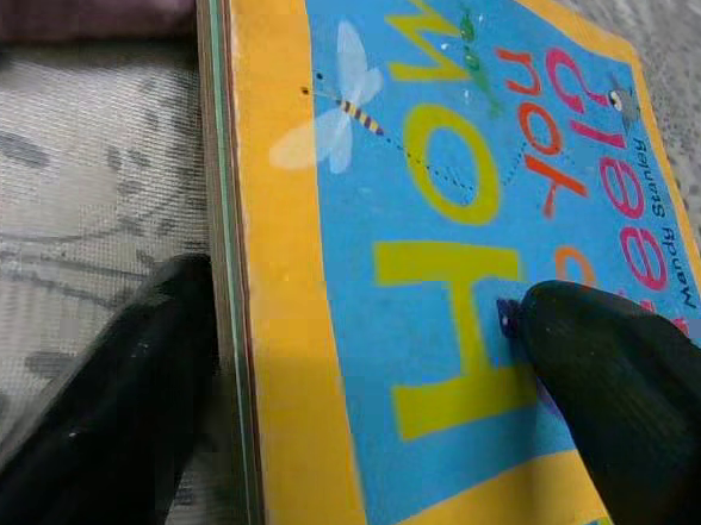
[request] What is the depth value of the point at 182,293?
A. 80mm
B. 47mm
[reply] A.
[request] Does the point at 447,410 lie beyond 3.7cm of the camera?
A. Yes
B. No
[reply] A.
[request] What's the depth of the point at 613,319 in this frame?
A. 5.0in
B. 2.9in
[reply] B.
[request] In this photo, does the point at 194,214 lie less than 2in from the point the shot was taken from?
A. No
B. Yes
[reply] A.
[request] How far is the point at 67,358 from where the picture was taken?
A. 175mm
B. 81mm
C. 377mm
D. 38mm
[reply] B.
